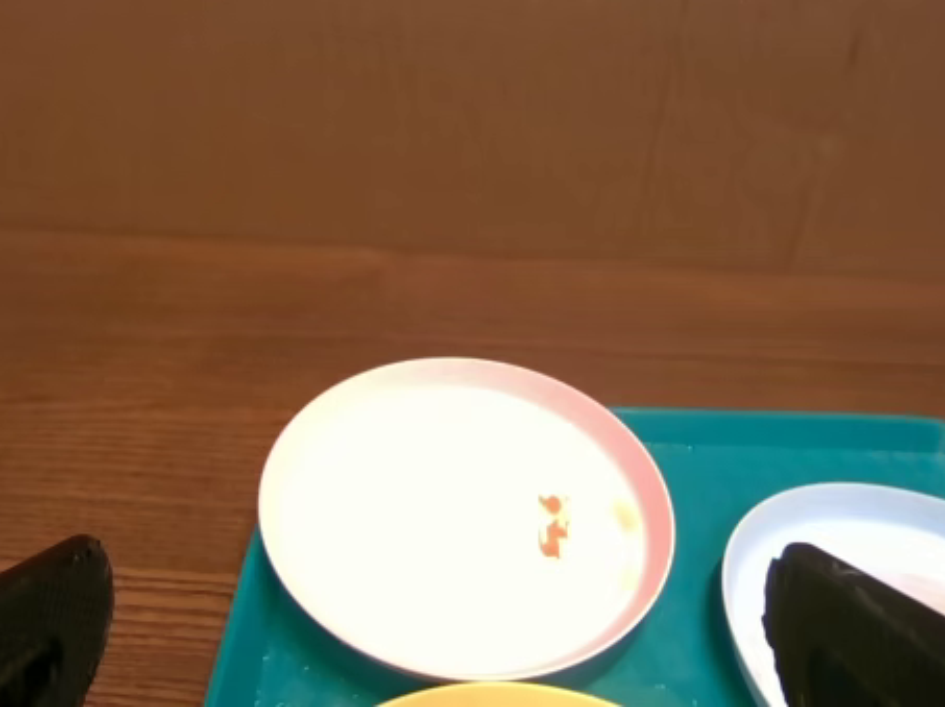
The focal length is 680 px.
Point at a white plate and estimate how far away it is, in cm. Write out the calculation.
Location: (466, 509)
Edges: (259, 519), (674, 519)
Apparent span = 674 - 259 = 415 px
Physical span: about 18.3 cm
Distance from the camera = focal length * physical span / apparent span = 680 * 18.3 / 415 = 30.0 cm
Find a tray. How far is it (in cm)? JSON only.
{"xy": [752, 468], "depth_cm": 37.8}
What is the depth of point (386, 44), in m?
0.54
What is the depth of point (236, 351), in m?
0.45
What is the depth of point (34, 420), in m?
0.38
